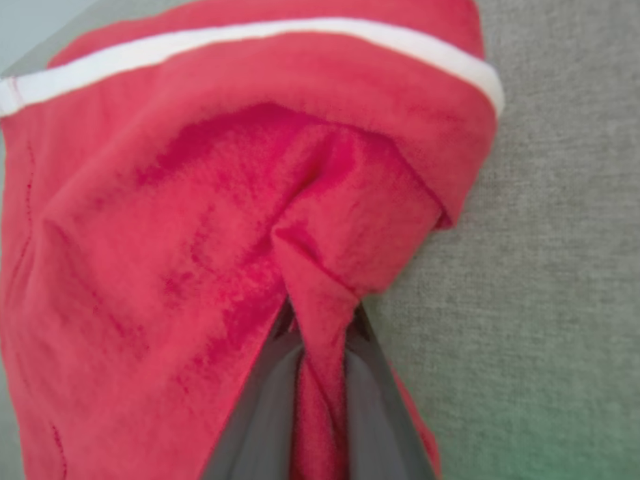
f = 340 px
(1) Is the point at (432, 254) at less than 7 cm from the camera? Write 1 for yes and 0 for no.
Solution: 0
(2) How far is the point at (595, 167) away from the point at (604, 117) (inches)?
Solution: 0.5 in
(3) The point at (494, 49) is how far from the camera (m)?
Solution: 0.091 m
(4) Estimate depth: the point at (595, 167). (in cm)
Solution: 7.5 cm
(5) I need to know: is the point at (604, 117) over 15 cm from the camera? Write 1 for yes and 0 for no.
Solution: 0
